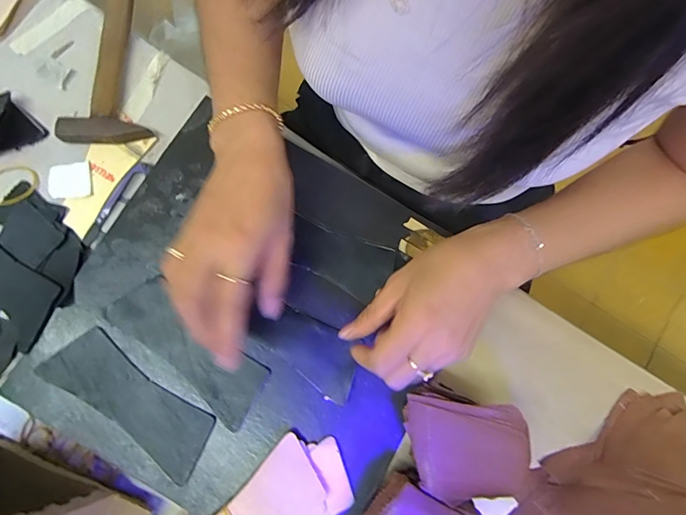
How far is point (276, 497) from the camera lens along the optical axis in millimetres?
313

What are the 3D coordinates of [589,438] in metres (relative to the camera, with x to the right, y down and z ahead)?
(0.220, 0.161, 0.368)

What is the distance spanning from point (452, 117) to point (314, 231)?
0.166 metres

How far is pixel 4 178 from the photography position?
0.388 metres

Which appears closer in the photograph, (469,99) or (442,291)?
(469,99)

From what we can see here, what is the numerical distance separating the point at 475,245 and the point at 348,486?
0.209 metres

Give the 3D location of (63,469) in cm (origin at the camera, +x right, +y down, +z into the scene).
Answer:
(-22.2, 16.9, 33.3)

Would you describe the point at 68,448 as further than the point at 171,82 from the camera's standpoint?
No

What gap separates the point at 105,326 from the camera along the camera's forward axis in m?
0.345

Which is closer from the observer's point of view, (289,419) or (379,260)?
(289,419)

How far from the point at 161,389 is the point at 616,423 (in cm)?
39.4

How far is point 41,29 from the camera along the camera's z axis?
1.395 feet

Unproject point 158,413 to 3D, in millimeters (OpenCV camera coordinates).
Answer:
(-146, 124, 332)

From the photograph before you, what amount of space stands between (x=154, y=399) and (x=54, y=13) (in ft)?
1.304

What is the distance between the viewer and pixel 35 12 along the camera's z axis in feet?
1.408

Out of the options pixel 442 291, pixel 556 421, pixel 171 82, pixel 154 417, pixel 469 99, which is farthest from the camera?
pixel 171 82

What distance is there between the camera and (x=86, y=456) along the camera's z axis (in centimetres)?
34.3

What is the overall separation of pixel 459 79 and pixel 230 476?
324mm

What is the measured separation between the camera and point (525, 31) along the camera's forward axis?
192mm

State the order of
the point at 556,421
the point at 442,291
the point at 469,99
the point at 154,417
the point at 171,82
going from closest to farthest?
the point at 469,99
the point at 442,291
the point at 154,417
the point at 556,421
the point at 171,82

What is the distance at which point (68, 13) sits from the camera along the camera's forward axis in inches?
16.98

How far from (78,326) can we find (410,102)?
1.020 ft

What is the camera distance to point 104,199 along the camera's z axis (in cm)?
39.0
